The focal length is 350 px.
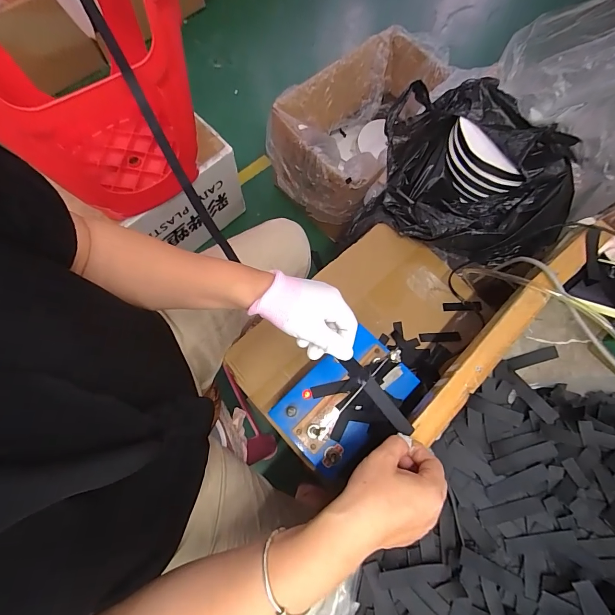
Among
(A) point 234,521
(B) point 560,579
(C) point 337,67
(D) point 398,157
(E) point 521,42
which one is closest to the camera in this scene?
(B) point 560,579

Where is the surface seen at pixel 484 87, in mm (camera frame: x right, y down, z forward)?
(317, -394, 622)

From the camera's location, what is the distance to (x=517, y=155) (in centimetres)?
60.2

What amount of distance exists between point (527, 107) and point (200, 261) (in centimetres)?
56.8

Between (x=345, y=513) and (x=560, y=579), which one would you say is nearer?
(x=345, y=513)

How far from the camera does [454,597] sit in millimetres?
332

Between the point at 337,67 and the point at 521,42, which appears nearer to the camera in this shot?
the point at 521,42

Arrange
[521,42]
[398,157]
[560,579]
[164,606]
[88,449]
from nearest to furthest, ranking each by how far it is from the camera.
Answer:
[88,449], [164,606], [560,579], [521,42], [398,157]

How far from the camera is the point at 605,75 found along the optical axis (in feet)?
1.37

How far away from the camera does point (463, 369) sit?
389 mm

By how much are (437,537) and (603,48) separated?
0.57m

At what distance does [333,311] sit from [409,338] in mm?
284

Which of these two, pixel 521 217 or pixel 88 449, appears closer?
pixel 88 449

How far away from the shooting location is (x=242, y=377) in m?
0.58

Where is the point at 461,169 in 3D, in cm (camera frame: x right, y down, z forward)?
(28.9, -26.0, 65.4)

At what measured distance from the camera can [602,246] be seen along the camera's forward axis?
17.54 inches

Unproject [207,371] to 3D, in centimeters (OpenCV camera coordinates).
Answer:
(-15.8, 10.1, 55.1)

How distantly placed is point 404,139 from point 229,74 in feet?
3.32

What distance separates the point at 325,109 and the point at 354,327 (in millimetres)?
874

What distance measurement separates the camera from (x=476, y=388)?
0.39 meters

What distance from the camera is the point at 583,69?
425 millimetres

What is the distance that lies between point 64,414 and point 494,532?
15.71 inches

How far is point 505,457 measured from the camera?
1.229ft
